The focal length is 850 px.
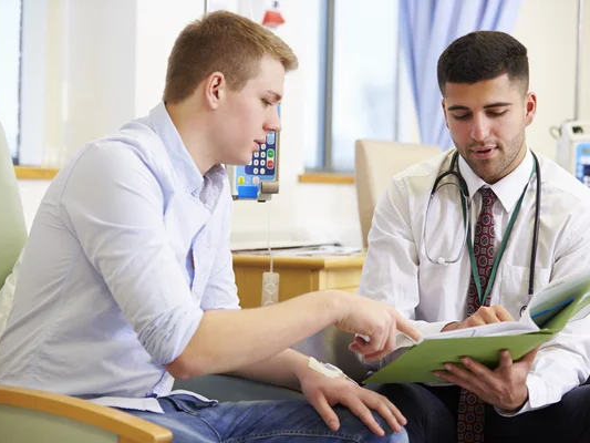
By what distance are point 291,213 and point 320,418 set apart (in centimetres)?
195

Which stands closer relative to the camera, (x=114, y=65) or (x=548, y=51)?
(x=114, y=65)

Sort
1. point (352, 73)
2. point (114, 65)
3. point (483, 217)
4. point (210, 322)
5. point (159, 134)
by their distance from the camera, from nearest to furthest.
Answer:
point (210, 322), point (159, 134), point (483, 217), point (114, 65), point (352, 73)

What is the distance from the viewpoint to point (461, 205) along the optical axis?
1.88 meters

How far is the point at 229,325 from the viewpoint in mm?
1184

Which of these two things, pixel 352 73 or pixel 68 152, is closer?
pixel 68 152

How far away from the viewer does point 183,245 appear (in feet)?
4.53

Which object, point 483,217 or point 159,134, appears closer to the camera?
point 159,134

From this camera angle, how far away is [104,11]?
264cm

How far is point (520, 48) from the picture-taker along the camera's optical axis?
186 cm

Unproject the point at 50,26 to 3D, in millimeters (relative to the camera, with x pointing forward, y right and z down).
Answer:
(2641, -761, -608)

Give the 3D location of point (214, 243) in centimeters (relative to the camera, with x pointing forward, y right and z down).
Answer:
(154, -15, 4)

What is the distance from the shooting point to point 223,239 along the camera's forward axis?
159 cm

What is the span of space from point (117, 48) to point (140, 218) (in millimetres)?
1571

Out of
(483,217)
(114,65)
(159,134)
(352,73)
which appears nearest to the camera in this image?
(159,134)

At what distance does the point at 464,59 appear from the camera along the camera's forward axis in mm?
1811

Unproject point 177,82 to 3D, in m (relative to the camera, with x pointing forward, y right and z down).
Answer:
(1.42, -0.20, -0.23)

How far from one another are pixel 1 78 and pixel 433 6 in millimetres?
1967

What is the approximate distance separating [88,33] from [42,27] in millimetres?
138

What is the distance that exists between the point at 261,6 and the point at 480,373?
184cm

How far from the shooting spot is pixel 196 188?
142 cm

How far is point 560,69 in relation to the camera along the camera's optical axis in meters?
4.65

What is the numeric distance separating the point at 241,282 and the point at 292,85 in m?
1.04
